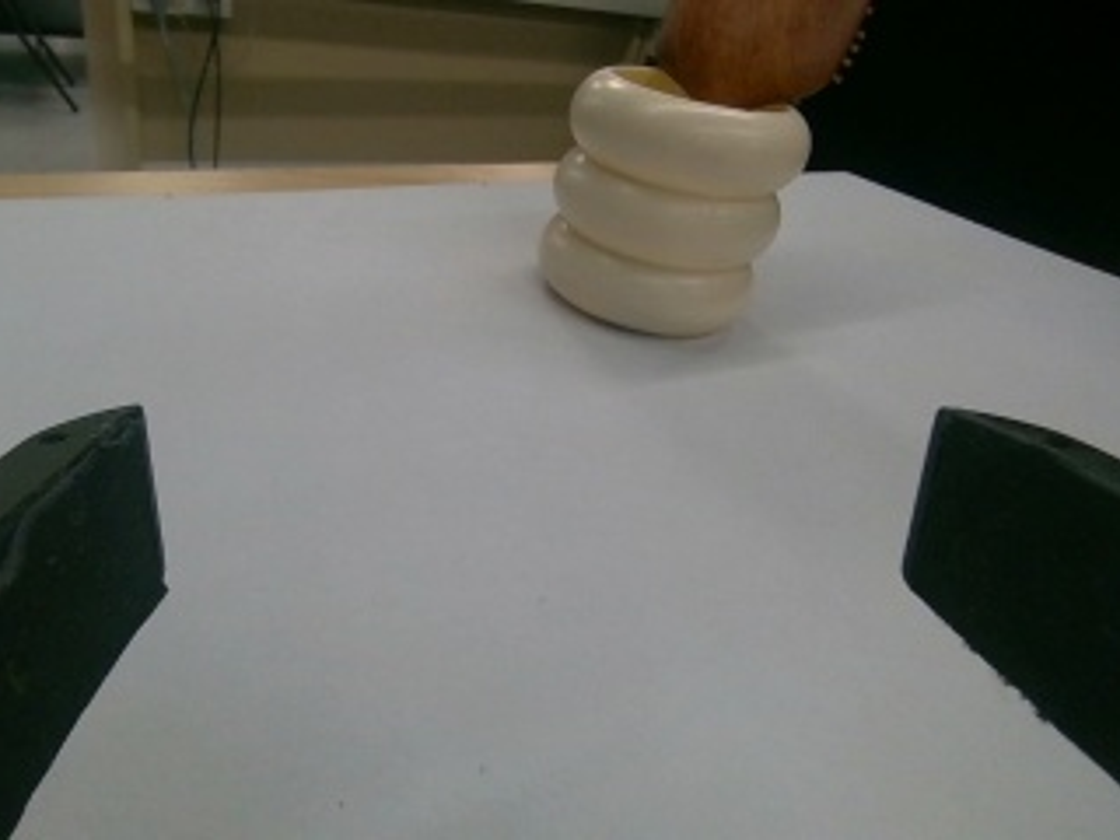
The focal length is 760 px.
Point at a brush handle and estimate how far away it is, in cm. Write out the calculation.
Location: (754, 54)
Opposite edges: (659, 54), (848, 54)
Size in the image = 848 - 659 = 189 px
Physical size ≈ 7.8 cm
Distance = focal length * physical size / size in the image = 760 * 7.8 / 189 = 31.4 cm
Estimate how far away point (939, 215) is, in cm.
60.5
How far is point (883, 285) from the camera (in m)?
0.461
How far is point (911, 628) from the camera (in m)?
0.219
